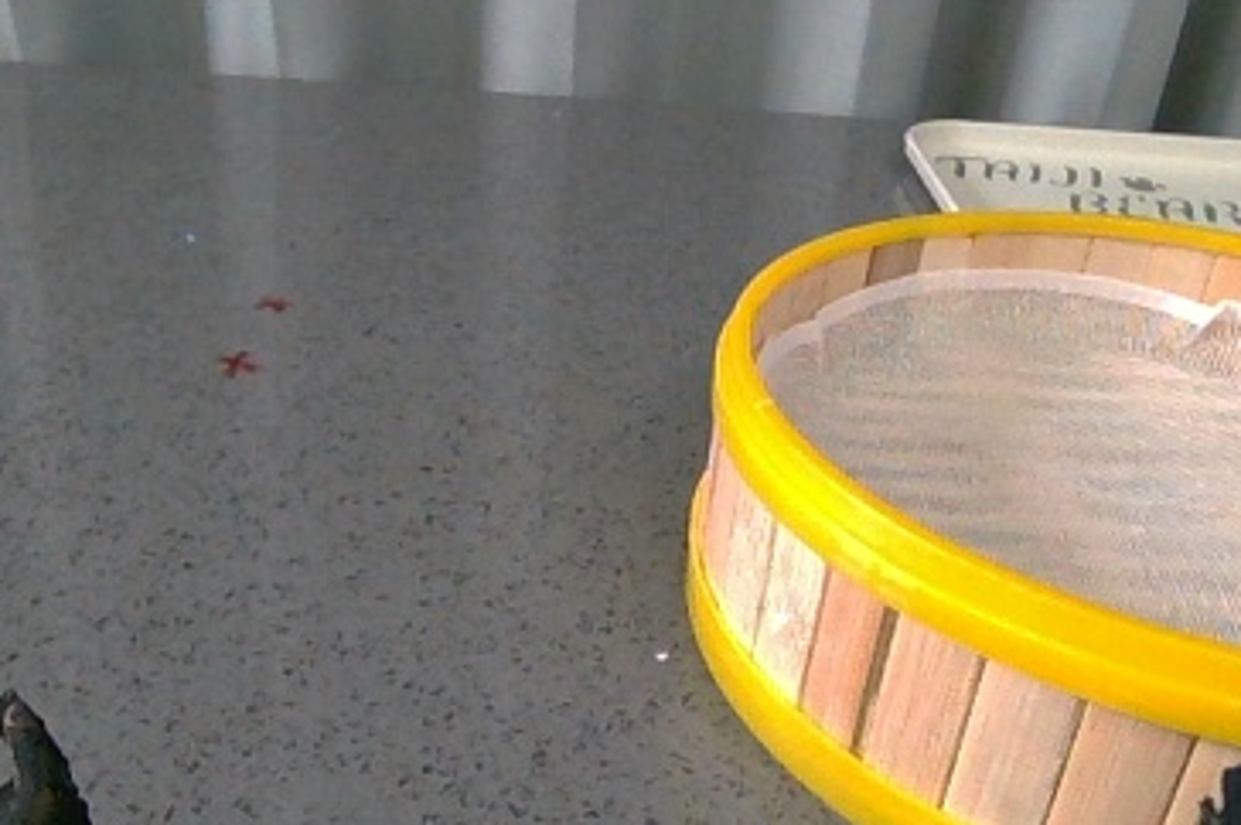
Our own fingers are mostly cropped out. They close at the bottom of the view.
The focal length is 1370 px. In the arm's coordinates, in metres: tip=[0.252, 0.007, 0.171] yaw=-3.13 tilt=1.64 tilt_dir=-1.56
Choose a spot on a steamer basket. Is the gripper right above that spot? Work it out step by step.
Steamer basket: at (1072, 652)
Where the gripper would land: below the picture
Offset right in the picture ≈ 0.084 m
Offset up in the picture ≈ 0.111 m
Picture right, in the arm's axes = (cos(yaw), sin(yaw)) = (cos(-3.13), sin(-3.13)) = (-1.000, -0.012)
Picture up, in the arm's axes = (-sin(yaw), cos(yaw)) = (0.012, -1.000)
Move = offset right × picture right + offset up × picture up = 0.084 × (-1.000, -0.012) + 0.111 × (0.012, -1.000) = (-0.083, -0.112) m
New position = tip + move = (0.252, 0.007) + (-0.083, -0.112) = (0.169, -0.105) m
Distance to move = √((-0.083)² + (-0.112)²) = 0.139 m
Lined up (within 0.02 m)? 0.139 ≥ 0.02, so no
